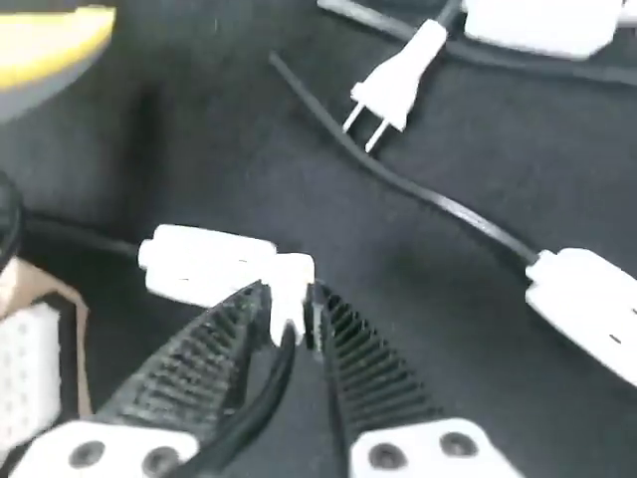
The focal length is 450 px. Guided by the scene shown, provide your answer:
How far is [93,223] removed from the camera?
21.3 cm

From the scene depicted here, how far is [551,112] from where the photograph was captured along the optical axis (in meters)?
0.18

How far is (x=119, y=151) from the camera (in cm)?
20.9

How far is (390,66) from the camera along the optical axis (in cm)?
18.1

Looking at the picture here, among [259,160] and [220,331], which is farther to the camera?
[259,160]

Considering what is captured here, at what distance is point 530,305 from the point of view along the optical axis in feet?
0.61

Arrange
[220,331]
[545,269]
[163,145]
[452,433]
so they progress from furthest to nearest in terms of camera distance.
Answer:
[163,145], [545,269], [220,331], [452,433]

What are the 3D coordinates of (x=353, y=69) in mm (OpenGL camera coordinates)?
(17, 69, -191)

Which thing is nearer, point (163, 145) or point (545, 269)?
point (545, 269)

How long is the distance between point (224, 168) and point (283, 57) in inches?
2.15

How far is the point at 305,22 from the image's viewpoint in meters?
0.19

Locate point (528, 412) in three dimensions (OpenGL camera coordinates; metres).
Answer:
(0.090, -0.075, -0.189)

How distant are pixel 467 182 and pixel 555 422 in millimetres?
106

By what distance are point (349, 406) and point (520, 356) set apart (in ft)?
0.43

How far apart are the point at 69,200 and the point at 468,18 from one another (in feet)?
0.63

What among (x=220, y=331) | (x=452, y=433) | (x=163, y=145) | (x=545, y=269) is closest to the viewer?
(x=452, y=433)

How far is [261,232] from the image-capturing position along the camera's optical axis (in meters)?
0.20

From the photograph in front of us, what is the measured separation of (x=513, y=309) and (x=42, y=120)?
0.23 m

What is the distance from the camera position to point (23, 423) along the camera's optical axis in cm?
19.7

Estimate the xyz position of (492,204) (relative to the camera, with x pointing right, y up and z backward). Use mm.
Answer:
(74, 11, -186)

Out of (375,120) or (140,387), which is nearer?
(140,387)

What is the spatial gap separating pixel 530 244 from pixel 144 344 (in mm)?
176

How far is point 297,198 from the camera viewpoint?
0.20 metres
